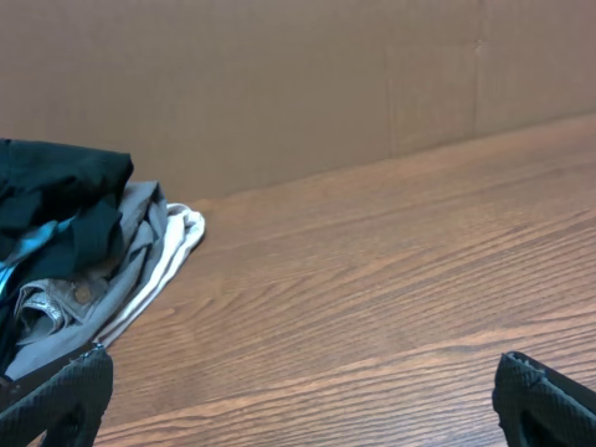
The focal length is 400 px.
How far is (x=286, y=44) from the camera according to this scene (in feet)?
1.739

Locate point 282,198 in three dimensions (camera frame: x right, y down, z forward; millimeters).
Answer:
(-22, -36, 579)

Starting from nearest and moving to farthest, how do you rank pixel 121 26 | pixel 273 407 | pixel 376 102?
pixel 273 407, pixel 121 26, pixel 376 102

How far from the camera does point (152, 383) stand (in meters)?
0.324

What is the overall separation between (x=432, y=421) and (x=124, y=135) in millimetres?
505

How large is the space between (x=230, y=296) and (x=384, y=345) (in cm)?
16.4

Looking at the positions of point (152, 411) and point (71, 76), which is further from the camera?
point (71, 76)

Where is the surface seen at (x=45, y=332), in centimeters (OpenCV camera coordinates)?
(-20.3, 8.7, 32.5)

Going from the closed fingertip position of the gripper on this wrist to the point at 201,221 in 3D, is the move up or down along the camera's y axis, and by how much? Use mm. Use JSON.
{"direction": "up", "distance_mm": 36}

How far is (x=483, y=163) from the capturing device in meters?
0.565

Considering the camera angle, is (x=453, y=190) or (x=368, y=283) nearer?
(x=368, y=283)

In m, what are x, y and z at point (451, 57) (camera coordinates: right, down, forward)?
(0.224, -0.242, 0.582)

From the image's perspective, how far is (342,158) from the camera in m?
0.626

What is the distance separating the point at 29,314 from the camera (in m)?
0.321

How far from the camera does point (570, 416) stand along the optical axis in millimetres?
69

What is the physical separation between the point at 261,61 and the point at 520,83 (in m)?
0.408

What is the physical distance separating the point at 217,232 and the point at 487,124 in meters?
0.461

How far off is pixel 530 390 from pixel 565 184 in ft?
1.601

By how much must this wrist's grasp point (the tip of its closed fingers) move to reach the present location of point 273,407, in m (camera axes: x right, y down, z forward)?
(-0.018, 0.096, 0.189)

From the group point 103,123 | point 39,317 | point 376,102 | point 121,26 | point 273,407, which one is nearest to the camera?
point 273,407

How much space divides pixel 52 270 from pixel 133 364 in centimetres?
10.2

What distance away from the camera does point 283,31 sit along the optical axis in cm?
52.3

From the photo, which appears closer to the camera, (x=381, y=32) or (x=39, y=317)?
(x=39, y=317)

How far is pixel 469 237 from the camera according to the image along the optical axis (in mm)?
418

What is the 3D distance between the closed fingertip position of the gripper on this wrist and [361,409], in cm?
20.3

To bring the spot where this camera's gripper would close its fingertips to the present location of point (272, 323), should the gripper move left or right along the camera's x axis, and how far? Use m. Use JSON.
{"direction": "left", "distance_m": 0.023}

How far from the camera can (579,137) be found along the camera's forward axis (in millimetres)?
583
